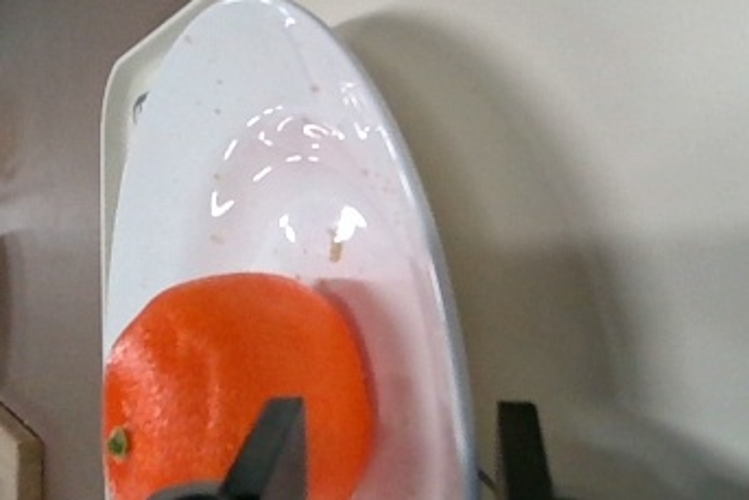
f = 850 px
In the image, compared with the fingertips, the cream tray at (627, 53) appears higher.
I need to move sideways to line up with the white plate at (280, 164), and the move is 4.2 centimetres to the left.
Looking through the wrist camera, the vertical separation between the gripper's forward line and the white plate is 4.2 centimetres up.
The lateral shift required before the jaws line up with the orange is 3.9 centimetres to the left.
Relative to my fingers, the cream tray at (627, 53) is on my right.
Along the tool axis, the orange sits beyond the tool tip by 3.0 centimetres.
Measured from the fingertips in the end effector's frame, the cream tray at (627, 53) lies 4.5 centimetres to the right, 7.7 centimetres up and 1.3 centimetres forward.
